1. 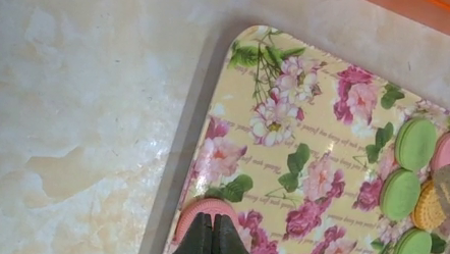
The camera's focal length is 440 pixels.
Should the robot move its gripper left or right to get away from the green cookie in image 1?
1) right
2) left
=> 2
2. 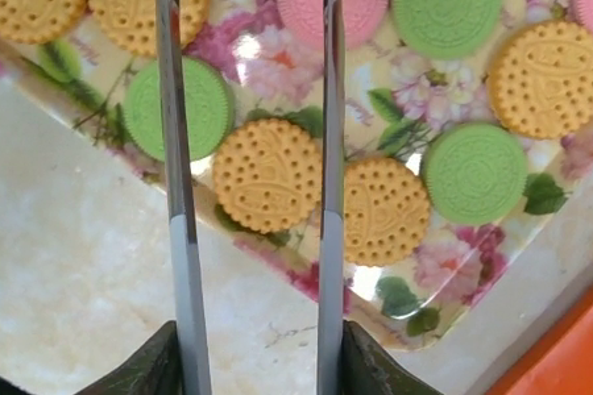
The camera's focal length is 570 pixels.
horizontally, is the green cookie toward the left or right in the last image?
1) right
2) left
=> 1
